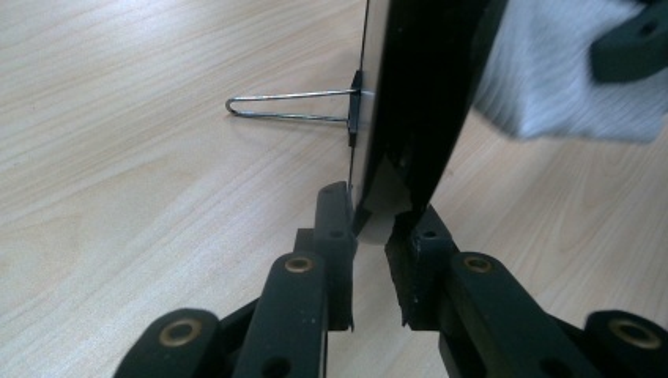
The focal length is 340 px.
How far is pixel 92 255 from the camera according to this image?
148 mm

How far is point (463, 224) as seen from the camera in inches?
7.79

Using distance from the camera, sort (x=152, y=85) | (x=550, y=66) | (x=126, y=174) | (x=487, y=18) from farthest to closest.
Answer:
(x=152, y=85) → (x=126, y=174) → (x=550, y=66) → (x=487, y=18)

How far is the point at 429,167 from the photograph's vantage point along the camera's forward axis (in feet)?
0.20

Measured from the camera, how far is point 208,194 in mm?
171

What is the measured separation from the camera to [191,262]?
0.16 metres

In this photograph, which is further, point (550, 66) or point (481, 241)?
point (481, 241)

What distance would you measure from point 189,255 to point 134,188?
0.144ft

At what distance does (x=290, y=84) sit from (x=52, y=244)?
0.478 ft

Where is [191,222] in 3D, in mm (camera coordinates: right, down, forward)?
(-69, 16, 164)

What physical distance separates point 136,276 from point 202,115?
0.09 m

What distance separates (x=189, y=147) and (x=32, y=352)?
10.6 cm

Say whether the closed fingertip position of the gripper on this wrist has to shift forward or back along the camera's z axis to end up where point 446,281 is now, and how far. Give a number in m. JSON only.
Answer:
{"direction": "back", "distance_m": 0.039}

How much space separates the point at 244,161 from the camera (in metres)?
0.18

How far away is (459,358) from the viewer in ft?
0.22

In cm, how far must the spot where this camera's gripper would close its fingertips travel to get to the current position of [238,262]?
7.7

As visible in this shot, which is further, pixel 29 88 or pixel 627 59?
pixel 29 88

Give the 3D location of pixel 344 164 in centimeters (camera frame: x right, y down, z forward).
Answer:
(0.6, -1.4, 19.6)

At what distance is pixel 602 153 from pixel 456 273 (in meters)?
0.25

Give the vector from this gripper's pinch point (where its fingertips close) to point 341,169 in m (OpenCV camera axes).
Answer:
(-0.006, -0.019, 0.081)

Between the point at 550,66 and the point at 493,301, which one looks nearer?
the point at 493,301

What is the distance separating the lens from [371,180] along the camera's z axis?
6.6cm

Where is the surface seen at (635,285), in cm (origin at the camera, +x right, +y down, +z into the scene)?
(18.3, 5.9, 20.6)

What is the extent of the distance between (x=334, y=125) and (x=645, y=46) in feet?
0.47

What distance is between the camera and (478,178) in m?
0.21

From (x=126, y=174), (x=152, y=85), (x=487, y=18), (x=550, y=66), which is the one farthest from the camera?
(x=152, y=85)

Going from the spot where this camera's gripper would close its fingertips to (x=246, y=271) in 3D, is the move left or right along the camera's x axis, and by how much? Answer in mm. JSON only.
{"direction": "left", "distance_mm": 51}
